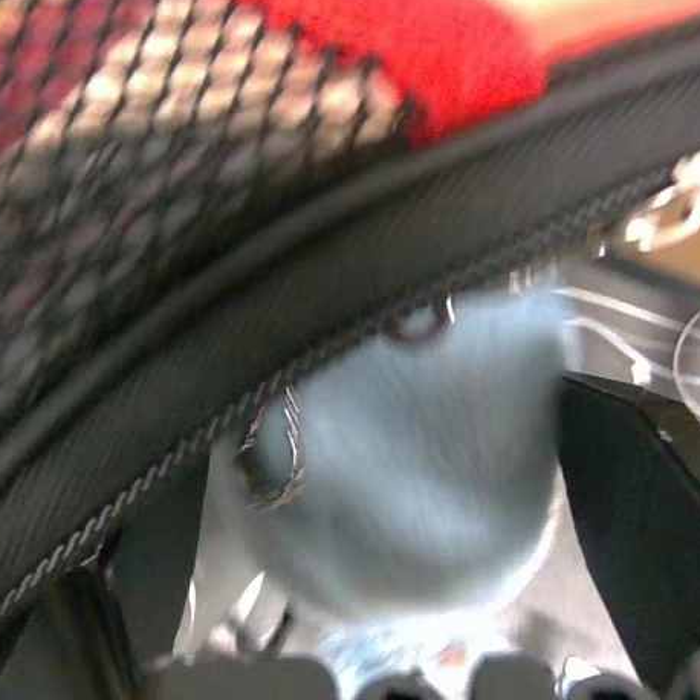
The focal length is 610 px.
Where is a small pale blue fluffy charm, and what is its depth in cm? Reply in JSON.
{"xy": [414, 447], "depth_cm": 8.8}
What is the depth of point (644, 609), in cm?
7.2
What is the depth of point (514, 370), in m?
0.088
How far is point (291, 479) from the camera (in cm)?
9.0
